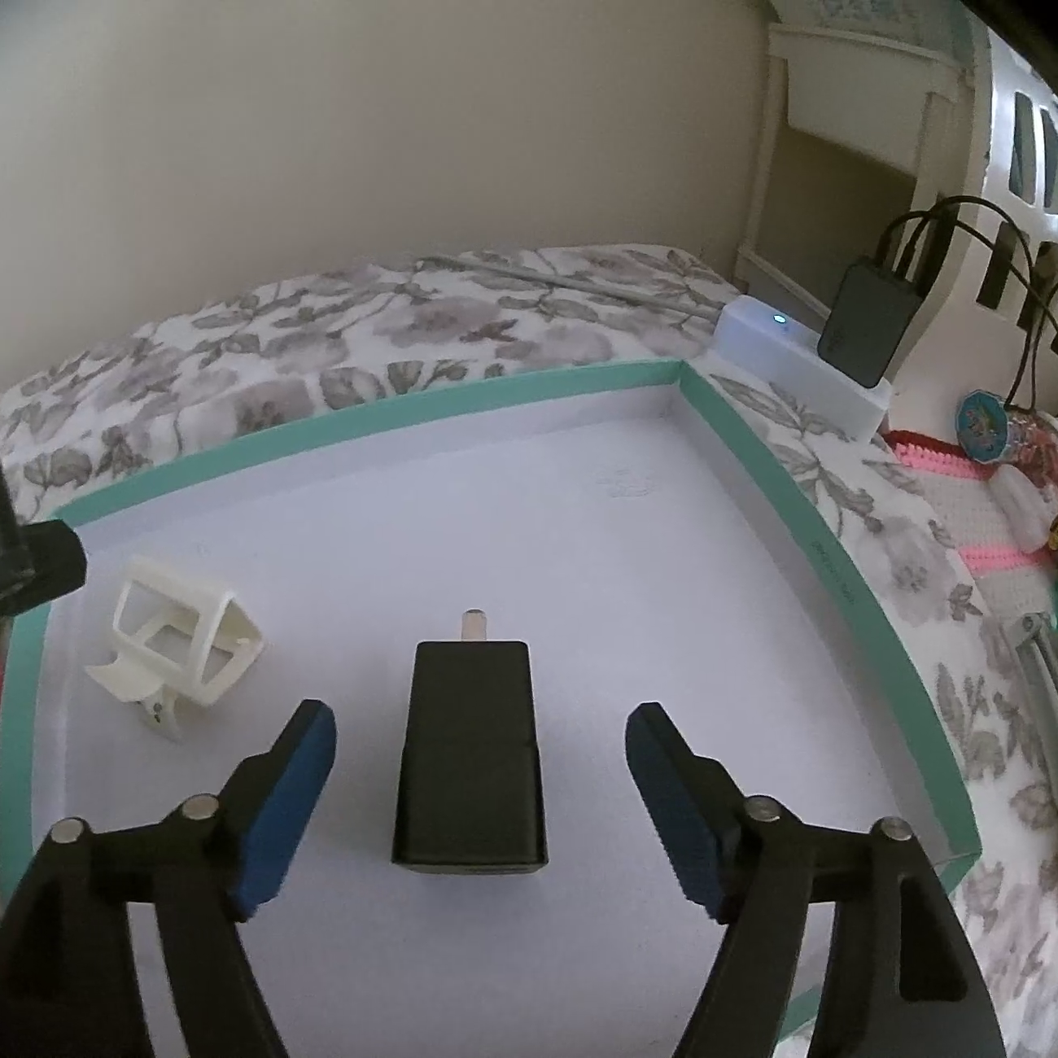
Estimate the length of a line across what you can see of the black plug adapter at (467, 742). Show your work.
Actual size ≈ 2.7 cm
Edge pixels: (404, 742), (538, 742)
Size in pixels = 538 - 404 = 134 px
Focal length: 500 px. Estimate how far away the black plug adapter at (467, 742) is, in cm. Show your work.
Distance from the camera = focal length · actual size / size in pixels = 500 · 2.7 / 134 = 10.1 cm
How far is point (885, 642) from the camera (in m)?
0.121
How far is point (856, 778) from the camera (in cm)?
11.9
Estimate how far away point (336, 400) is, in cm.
22.4
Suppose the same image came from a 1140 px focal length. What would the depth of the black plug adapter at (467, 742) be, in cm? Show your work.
Distance from the camera = focal length · actual size / size in pixels = 1140 · 2.7 / 134 = 23.0 cm
